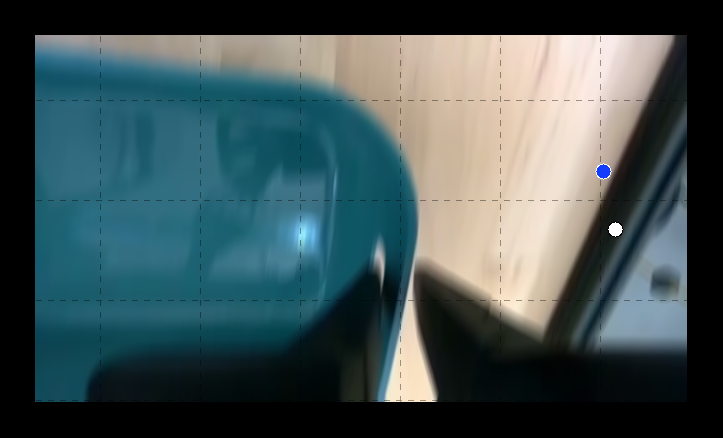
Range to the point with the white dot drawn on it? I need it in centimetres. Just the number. 18.4
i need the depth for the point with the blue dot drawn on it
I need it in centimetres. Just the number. 18.0
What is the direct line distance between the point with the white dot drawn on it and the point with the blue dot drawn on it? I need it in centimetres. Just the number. 3.4
